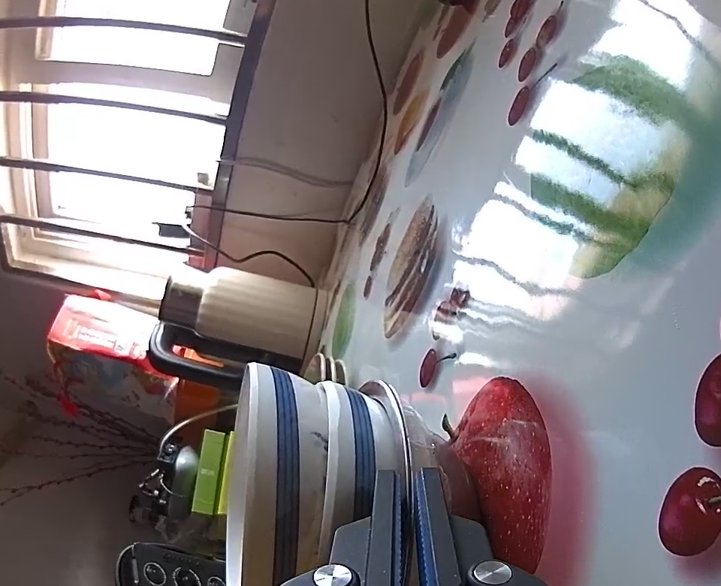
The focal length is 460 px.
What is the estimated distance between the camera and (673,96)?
0.101 m

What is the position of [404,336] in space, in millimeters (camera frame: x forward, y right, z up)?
(286, 27, -27)

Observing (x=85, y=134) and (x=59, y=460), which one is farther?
(x=59, y=460)

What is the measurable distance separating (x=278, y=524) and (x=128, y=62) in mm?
844

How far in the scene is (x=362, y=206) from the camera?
0.583m

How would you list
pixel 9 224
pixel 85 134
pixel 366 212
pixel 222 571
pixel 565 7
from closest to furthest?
pixel 565 7 → pixel 222 571 → pixel 366 212 → pixel 85 134 → pixel 9 224

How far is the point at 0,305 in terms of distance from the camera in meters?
0.914

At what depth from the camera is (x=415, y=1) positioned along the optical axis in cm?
54.6

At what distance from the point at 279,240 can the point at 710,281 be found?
0.780 m

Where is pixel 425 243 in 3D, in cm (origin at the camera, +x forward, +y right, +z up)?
(29.2, 4.1, 3.2)

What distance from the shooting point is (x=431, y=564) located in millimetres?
78

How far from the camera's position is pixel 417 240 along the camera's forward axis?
0.311 meters

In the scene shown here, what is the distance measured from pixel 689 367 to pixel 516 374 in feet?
0.243

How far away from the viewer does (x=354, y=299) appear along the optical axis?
0.467 m

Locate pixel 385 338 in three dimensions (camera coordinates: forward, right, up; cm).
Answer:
(32.3, 1.8, -3.2)

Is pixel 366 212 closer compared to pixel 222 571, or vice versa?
pixel 222 571

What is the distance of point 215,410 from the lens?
811 mm

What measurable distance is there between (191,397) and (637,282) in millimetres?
826

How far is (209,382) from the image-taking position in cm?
58.4

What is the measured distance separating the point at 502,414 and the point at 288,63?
2.051ft

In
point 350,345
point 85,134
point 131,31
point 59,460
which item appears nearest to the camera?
point 350,345

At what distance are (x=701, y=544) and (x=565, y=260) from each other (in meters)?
0.098

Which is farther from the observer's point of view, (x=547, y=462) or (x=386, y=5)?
(x=386, y=5)
